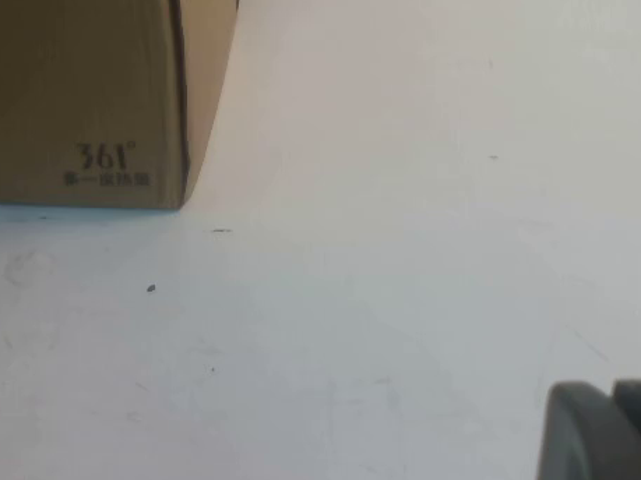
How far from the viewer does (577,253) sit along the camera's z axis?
0.374 m

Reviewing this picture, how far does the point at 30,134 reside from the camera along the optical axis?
0.349 m

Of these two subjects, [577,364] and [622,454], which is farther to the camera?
[577,364]

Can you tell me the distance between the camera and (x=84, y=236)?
1.195 feet

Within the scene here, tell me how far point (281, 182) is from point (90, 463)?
180mm

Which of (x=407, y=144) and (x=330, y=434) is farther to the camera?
(x=407, y=144)

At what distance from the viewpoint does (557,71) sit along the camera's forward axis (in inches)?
20.26

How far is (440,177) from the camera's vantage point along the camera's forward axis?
1.367 ft

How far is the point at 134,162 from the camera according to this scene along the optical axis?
1.181ft

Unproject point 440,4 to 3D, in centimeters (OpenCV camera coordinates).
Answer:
(8.1, -15.9, 58.7)

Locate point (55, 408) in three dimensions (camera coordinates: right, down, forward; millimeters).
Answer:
(-92, 59, 286)

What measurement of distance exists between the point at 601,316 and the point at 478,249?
2.32 inches

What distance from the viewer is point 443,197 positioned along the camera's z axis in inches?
15.87

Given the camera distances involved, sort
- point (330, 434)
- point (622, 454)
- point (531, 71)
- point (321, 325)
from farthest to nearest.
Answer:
point (531, 71), point (321, 325), point (330, 434), point (622, 454)

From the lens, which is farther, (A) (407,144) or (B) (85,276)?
(A) (407,144)

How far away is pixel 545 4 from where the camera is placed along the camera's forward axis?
0.596m

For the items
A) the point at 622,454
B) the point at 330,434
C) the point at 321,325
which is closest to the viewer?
the point at 622,454

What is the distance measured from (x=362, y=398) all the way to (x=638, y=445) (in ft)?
0.678

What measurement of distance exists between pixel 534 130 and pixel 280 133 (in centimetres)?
13.5

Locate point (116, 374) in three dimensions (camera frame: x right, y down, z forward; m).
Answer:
(-0.074, 0.049, 0.301)

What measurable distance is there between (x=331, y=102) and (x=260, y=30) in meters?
0.101

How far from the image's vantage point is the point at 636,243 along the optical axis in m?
0.382

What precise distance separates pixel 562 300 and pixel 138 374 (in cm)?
17.3
